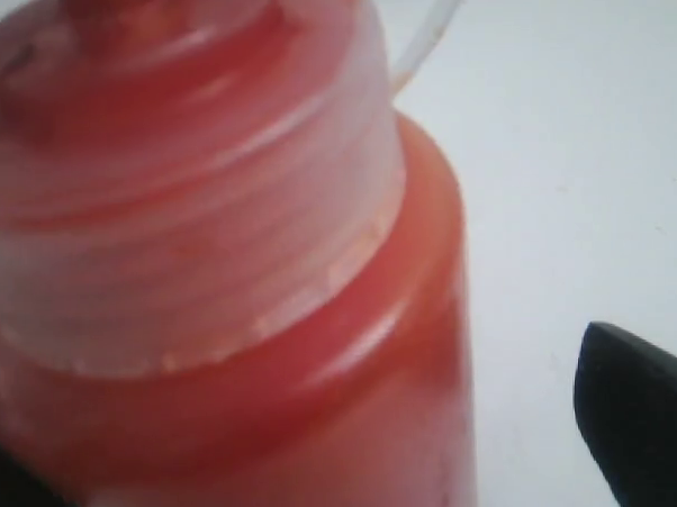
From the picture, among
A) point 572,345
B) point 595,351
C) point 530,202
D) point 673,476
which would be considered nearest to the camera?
point 673,476

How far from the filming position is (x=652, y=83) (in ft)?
1.082

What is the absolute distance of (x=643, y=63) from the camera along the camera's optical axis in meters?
0.346

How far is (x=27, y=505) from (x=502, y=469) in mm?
150

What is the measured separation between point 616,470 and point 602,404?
0.012 metres

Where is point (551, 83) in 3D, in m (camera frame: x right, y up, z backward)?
(0.134, 0.107, -0.349)

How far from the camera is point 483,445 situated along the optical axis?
198 mm

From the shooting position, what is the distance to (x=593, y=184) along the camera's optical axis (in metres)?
0.280

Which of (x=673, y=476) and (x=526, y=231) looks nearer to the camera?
(x=673, y=476)

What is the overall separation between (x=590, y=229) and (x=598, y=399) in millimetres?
166

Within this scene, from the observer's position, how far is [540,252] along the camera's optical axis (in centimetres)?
25.5

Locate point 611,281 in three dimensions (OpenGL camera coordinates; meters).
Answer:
(0.115, -0.012, -0.237)

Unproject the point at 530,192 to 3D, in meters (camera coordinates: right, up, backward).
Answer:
(0.098, 0.031, -0.284)

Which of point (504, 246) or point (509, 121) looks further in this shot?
point (509, 121)

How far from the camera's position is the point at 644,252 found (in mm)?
244

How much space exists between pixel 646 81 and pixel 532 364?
217 millimetres

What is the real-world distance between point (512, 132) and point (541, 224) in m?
0.079

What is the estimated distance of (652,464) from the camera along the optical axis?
9.5cm

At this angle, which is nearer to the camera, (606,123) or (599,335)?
(599,335)

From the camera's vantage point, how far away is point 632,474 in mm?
101

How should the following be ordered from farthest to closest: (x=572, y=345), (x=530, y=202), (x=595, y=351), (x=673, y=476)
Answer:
(x=530, y=202) → (x=572, y=345) → (x=595, y=351) → (x=673, y=476)

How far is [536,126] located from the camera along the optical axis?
321mm

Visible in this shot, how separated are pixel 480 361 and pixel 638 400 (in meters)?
0.124
